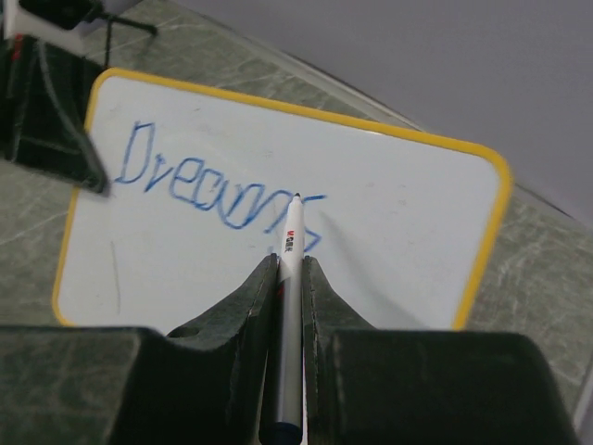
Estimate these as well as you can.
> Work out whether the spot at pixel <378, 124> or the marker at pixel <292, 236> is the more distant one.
the spot at pixel <378, 124>
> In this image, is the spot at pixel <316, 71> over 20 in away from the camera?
yes
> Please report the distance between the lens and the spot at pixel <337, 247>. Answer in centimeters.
23.2 cm
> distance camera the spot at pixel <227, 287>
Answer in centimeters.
25.3 cm
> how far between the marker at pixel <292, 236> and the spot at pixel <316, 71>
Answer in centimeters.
66.8 cm
